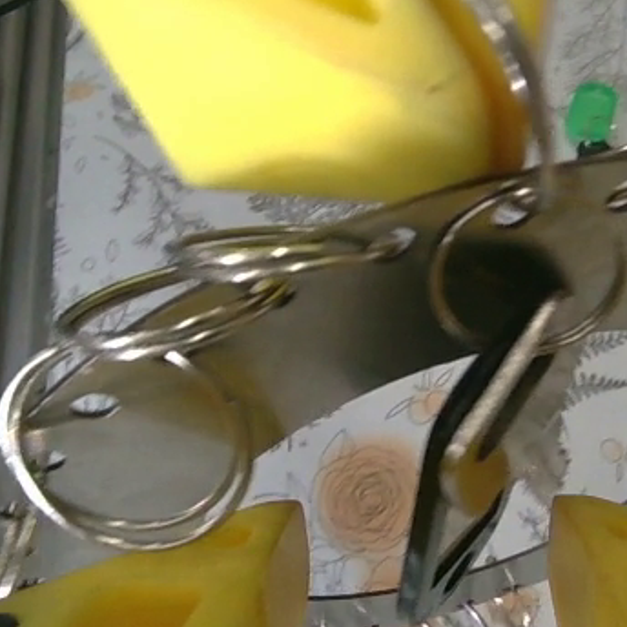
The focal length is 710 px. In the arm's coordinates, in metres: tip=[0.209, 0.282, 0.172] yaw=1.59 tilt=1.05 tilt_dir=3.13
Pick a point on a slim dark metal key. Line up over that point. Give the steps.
Slim dark metal key: at (471, 429)
Going straight down, the gripper lands at: (429, 533)
Error right in the image ≈ 0.003 m
Error up in the image ≈ 0.004 m
Image right, in the arm's axes = (cos(yaw), sin(yaw)) = (cos(1.59), sin(1.59)) = (-0.019, 1.000)
Image up, in the arm's axes = (-sin(yaw), cos(yaw)) = (-1.000, -0.019)
Move = error right × image right + error up × image up = 0.003 × (-0.019, 1.000) + 0.004 × (-1.000, -0.019) = (-0.004, 0.003) m
Target = tip + move = (0.209, 0.282) + (-0.004, 0.003) = (0.205, 0.285) m
Distance to move = √((-0.004)² + 0.003²) = 0.005 m
Lined up to begin with (within 0.02 m)? 0.005 < 0.02, so yes
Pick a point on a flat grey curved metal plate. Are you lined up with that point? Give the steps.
Flat grey curved metal plate: at (345, 319)
Going straight down, the gripper lands at: (429, 533)
Error right in the image ≈ -0.011 m
Error up in the image ≈ 0.012 m
Image right, in the arm's axes = (cos(yaw), sin(yaw)) = (cos(1.59), sin(1.59)) = (-0.019, 1.000)
Image up, in the arm's axes = (-sin(yaw), cos(yaw)) = (-1.000, -0.019)
Move = error right × image right + error up × image up = -0.011 × (-0.019, 1.000) + 0.012 × (-1.000, -0.019) = (-0.012, -0.011) m
Target = tip + move = (0.209, 0.282) + (-0.012, -0.011) = (0.197, 0.271) m
Distance to move = √((-0.012)² + (-0.011)²) = 0.016 m
Lined up (within 0.02 m)? 0.016 < 0.02, so yes
